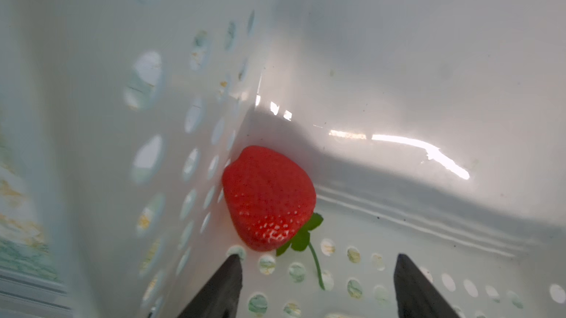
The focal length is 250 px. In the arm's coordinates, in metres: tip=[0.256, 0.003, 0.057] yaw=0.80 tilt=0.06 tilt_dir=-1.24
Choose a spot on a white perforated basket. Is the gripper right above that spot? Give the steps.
White perforated basket: pixel (444, 37)
Where the gripper would land: (313, 210)
Offset right in the picture ≈ 0.052 m
Offset up in the picture ≈ 0.071 m
Picture right, in the arm's axes = (cos(yaw), sin(yaw)) = (cos(0.80), sin(0.80)) = (0.697, 0.717)
Picture up, in the arm's axes = (-sin(yaw), cos(yaw)) = (-0.717, 0.697)
Move = offset right * picture right + offset up * picture up = 0.052 * (0.697, 0.717) + 0.071 * (-0.717, 0.697) = (-0.015, 0.087) m
Goal = tip + move = (0.256, 0.003) + (-0.015, 0.087) = (0.241, 0.090) m
Length of the move = sqrt((-0.015)^2 + 0.087^2) = 0.088 m
Lined up (within 0.02 m)? 0.088 >= 0.02, so no
